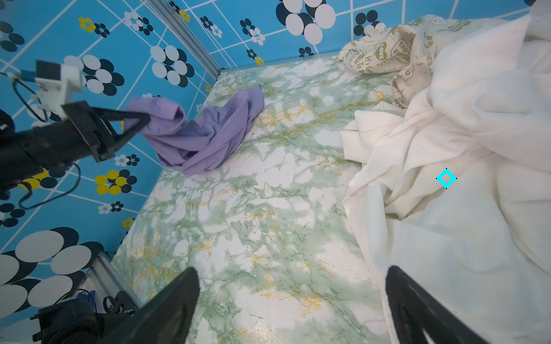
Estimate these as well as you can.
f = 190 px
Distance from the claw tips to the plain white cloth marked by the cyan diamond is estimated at 20 cm.
